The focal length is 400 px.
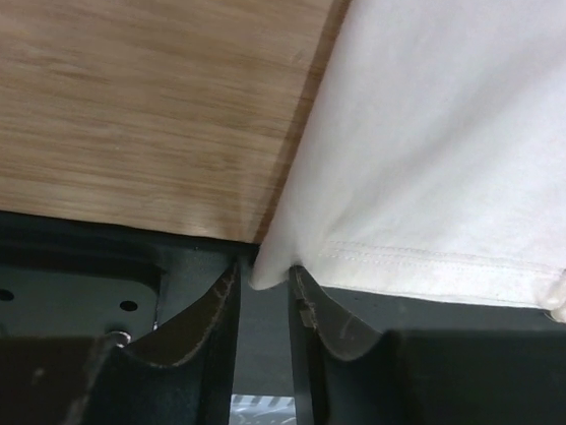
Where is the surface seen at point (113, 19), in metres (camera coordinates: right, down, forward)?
(-0.038, -0.043, 0.090)

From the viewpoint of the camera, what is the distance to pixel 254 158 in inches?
4.63

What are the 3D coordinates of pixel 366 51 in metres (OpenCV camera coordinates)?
(0.021, -0.040, 0.101)

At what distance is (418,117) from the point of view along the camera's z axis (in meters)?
0.115

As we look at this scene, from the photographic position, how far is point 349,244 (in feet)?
0.473

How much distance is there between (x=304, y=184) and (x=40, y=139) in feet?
0.247

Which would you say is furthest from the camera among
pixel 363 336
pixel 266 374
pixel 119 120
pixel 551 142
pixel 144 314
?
pixel 266 374

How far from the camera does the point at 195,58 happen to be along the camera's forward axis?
9.7 cm

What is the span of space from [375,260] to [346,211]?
2.8cm

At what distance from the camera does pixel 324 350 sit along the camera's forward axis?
0.239ft

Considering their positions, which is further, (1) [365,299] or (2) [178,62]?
(1) [365,299]

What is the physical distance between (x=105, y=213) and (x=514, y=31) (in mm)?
125

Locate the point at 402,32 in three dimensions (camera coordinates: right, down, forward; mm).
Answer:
(29, -44, 99)

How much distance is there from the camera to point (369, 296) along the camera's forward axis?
16.4cm

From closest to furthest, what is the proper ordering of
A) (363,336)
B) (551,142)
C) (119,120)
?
(363,336) < (119,120) < (551,142)

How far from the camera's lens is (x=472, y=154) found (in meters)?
0.126

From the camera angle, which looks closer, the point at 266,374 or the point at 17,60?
the point at 17,60

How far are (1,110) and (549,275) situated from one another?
7.97 inches

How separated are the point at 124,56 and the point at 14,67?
0.085ft

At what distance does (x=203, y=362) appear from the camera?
0.074m

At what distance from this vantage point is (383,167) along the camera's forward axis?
0.125 meters

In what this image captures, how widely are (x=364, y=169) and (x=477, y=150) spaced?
3.6cm

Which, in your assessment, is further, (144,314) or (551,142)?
(144,314)
